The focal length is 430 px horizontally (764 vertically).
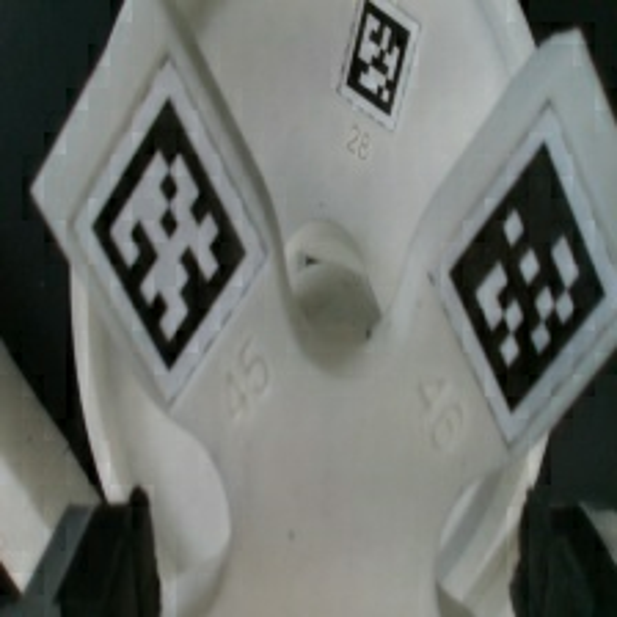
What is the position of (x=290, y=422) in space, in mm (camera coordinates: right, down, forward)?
(-4, 12, 79)

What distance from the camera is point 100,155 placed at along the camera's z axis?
0.071 meters

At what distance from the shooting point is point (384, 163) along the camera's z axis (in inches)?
7.17

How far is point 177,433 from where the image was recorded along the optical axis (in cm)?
19.0

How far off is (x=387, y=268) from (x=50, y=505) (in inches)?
5.62

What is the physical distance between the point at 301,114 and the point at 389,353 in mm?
113

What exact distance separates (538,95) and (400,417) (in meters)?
0.039

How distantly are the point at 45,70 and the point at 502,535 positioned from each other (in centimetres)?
21.9

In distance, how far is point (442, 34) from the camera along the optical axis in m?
0.176

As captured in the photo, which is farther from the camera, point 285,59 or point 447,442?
point 285,59

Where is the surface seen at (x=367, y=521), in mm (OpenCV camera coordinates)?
(10, 24, 83)

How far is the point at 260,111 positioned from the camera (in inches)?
7.05

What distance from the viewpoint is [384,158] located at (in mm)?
182

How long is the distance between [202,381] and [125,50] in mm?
33

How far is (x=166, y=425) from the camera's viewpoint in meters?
0.189

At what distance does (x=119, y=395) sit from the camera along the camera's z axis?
180mm

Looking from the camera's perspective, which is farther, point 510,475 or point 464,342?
point 510,475

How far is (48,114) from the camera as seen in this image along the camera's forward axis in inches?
7.07

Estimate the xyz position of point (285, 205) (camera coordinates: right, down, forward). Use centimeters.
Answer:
(-1.2, -2.3, 18.3)

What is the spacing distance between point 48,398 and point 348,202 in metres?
0.139
